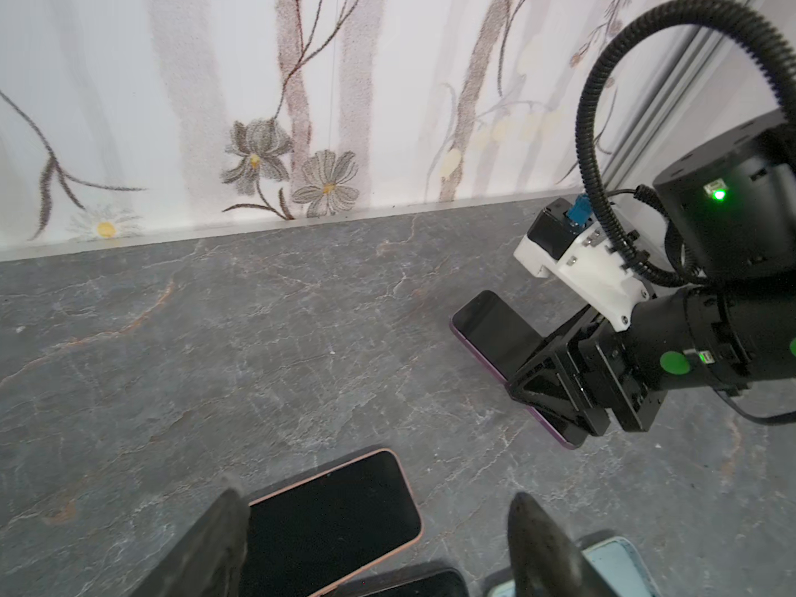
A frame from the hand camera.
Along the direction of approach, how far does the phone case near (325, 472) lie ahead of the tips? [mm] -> 162 mm
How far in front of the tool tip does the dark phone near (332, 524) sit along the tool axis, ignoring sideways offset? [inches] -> 5.1 in
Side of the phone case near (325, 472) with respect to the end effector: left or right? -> left
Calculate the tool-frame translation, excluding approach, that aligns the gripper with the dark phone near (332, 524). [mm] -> left: 33 mm, then down: 202 mm
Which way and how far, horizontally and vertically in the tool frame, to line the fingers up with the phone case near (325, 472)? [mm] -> left: 41 mm, then down: 186 mm
